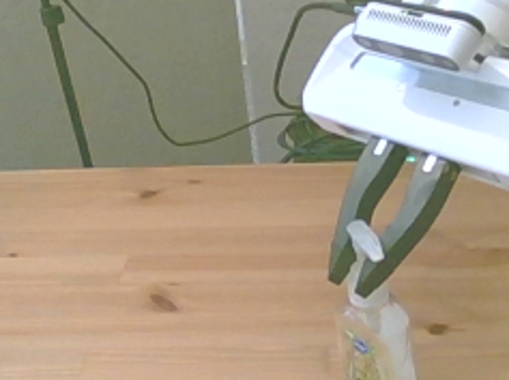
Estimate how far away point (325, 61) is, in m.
0.603
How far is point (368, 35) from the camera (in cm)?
58.8
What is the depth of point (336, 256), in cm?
55.0
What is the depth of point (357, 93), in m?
0.582
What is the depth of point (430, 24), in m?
0.552
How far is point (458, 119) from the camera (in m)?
0.534
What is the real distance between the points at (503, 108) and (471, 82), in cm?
3.2
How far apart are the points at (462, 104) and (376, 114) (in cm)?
6.1
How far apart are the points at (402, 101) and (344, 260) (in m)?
0.112
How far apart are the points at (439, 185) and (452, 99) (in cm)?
5.6
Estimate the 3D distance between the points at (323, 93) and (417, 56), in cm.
7.4
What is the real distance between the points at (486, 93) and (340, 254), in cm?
13.9
